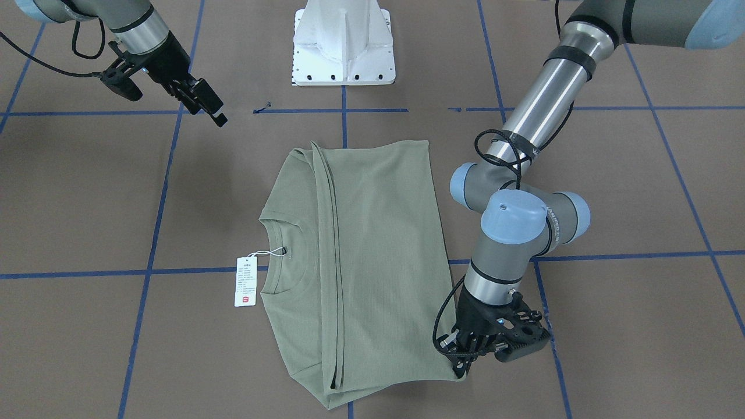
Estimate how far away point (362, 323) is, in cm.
77.1
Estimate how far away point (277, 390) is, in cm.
72.9
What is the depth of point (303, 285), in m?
0.806
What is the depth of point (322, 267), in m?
0.818
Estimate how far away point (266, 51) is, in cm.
106.7
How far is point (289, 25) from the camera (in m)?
1.114
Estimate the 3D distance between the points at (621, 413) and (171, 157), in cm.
105.7
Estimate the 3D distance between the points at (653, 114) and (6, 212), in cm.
152.8
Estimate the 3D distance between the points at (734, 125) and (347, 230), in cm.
103.4
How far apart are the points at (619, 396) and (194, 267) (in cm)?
85.6
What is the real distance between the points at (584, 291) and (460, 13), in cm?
82.8
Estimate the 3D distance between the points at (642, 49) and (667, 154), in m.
0.350
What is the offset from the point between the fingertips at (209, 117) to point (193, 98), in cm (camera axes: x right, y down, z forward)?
0.3, -1.6, -7.8
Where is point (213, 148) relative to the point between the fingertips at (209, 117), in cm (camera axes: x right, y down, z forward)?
-4.5, 4.0, 13.3
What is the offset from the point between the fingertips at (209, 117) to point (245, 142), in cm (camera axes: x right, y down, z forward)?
2.4, 2.2, 15.0
